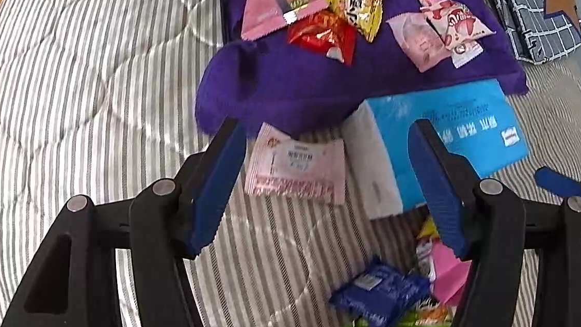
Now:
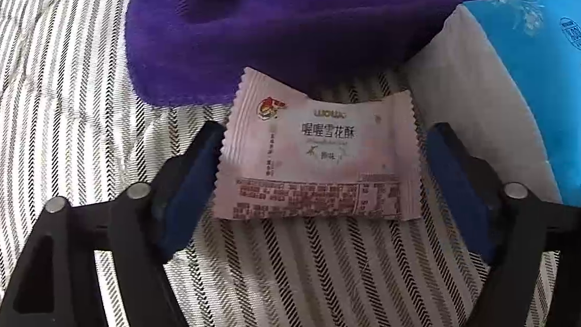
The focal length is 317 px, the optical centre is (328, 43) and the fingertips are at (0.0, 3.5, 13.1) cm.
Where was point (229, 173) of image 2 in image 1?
[253, 172]
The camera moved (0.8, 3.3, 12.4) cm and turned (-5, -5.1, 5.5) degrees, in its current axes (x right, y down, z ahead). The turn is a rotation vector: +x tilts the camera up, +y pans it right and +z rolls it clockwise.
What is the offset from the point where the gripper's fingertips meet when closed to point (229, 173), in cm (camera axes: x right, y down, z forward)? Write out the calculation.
In image 1: (253, 172)
Lens distortion: large, but it has little effect on this depth
Corrected for the turn = (253, 172) rotated by (5, 5.1, -5.5) degrees = (295, 144)
Parallax in x = 295 - 229 = 66 px
Pixels from centre = 295 - 328 = -33 px
Depth = (focal length * move right - pixels from centre * move ahead) / parallax = (317 * 0.8 - (-33) * 12.4) / 66 = (253.6 - (-409.2)) / 66 = 662.8 / 66 = 10.0 cm
Right of the camera ≈ -3.4 cm
Down from the camera ≈ 4.5 cm
Offset = (right, down, depth) - fingertips = (-3.4, 4.5, 10.0) - (0.0, 3.5, 13.1) = (-3.4, 1.0, -3.1) cm
If I closed now, would that point be between the fingertips? maybe
